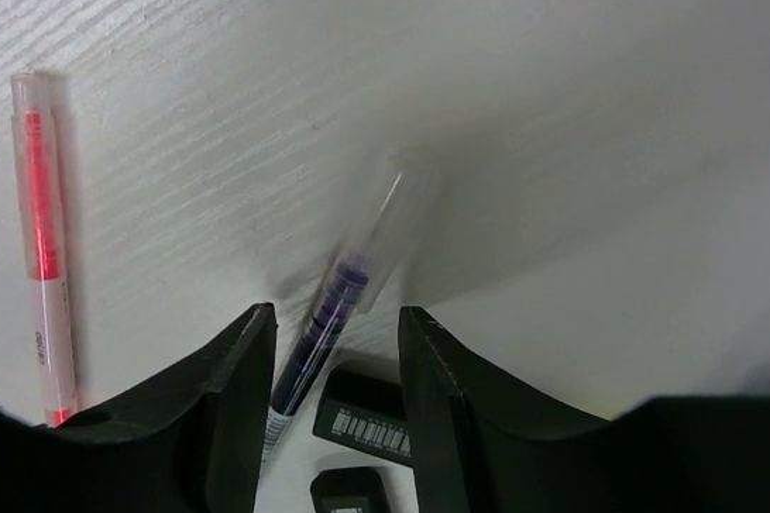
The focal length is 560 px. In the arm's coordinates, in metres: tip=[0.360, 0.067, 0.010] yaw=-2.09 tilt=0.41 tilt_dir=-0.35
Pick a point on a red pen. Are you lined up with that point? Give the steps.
Red pen: pixel (34, 123)
Going straight down, the gripper lands at: (335, 314)
Error right in the image ≈ -0.076 m
Error up in the image ≈ 0.051 m
Image right, in the arm's axes = (cos(yaw), sin(yaw)) = (cos(-2.09), sin(-2.09)) = (-0.496, -0.868)
Image up, in the arm's axes = (-sin(yaw), cos(yaw)) = (0.868, -0.496)
Move = error right · image right + error up · image up = -0.076 · (-0.496, -0.868) + 0.051 · (0.868, -0.496) = (0.082, 0.041) m
Target = tip + move = (0.360, 0.067) + (0.082, 0.041) = (0.442, 0.108) m
Length of the move = √(0.082² + 0.041²) = 0.092 m
Lined up (within 0.02 m)? 0.092 ≥ 0.02, so no
